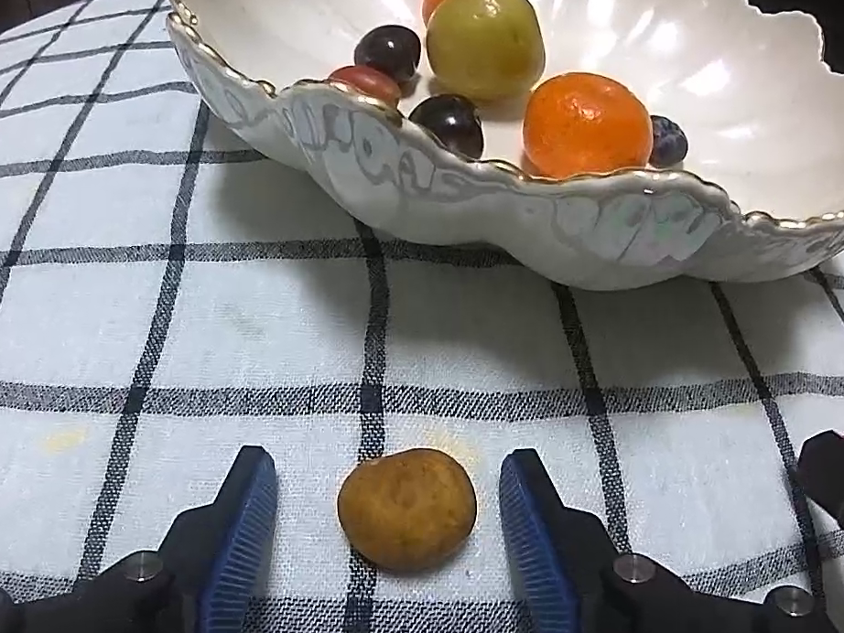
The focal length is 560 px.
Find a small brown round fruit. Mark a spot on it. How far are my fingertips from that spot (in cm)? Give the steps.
Where the fingertips would meet: at (385, 464), depth ~ 13.1 cm
Small brown round fruit: at (405, 509), depth ~ 10.1 cm
Ahead = object depth - fingertip depth = 10.1 - 13.1 = -3.0 cm
Right of the fingertips ~ 0.4 cm
Down from the fingertips ~ 0.1 cm
Total distance = sqrt(ahead**2 + right**2 + down**2) = sqrt((-3.0)**2 + 0.4**2 + 0.1**2) = 3.0 cm
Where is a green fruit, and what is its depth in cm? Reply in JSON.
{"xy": [483, 42], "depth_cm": 18.4}
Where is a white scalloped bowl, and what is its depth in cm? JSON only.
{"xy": [578, 237], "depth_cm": 10.9}
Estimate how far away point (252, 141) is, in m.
0.152
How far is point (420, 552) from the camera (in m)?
0.101
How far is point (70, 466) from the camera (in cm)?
12.1
